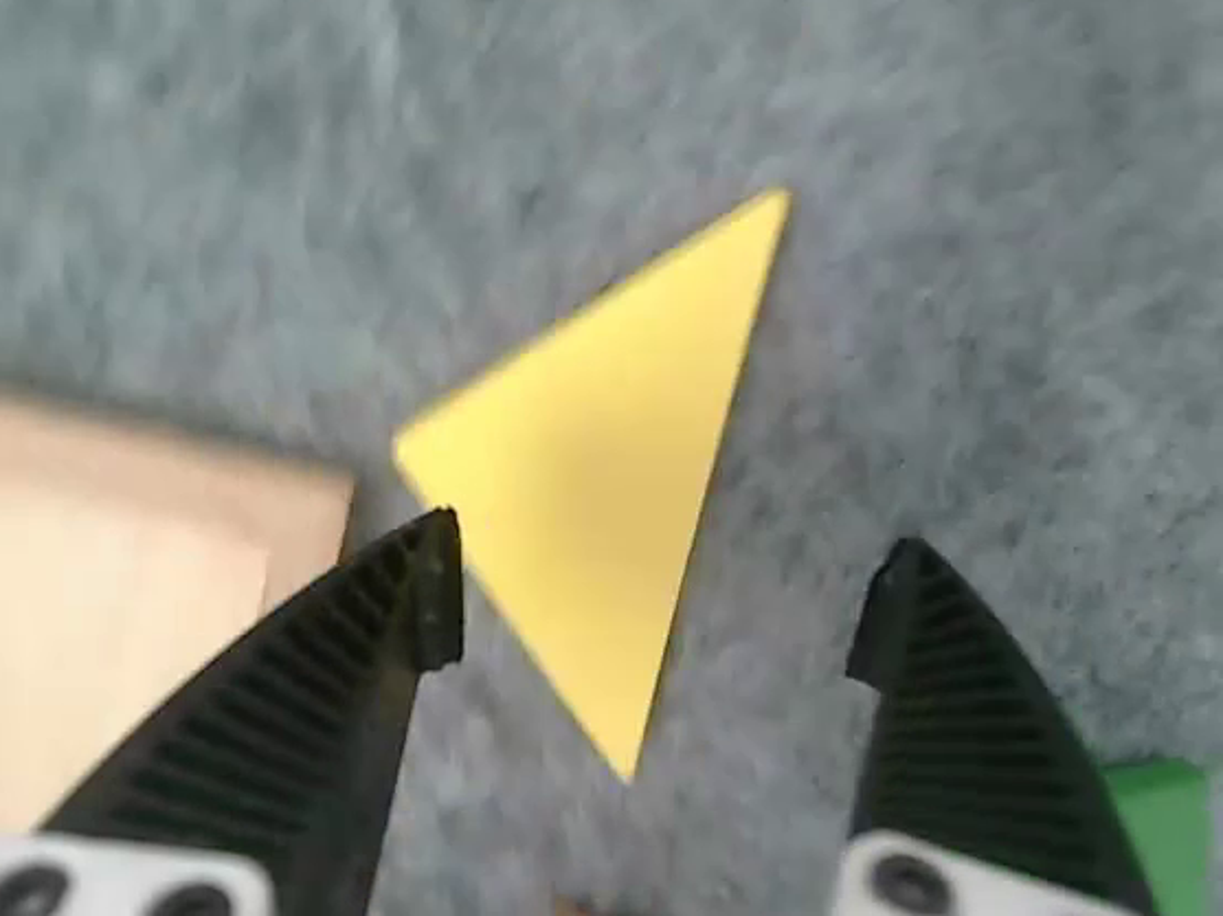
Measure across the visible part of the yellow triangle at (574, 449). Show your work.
True size ≈ 4.6 cm
Endpoints: (431, 411), (706, 485)
Size in the image = sqrt((706 - 431)^2 + (485 - 411)^2) = 285 px
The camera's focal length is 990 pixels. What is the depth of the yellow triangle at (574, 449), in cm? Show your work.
Distance = focal length * true size / size in the image = 990 * 4.6 / 285 = 16.0 cm
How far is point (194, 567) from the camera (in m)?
0.155
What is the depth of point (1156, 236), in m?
0.160
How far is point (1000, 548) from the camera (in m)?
0.171
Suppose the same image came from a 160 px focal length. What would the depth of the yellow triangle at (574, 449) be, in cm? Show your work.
Distance = focal length * true size / size in the image = 160 * 4.6 / 285 = 2.6 cm
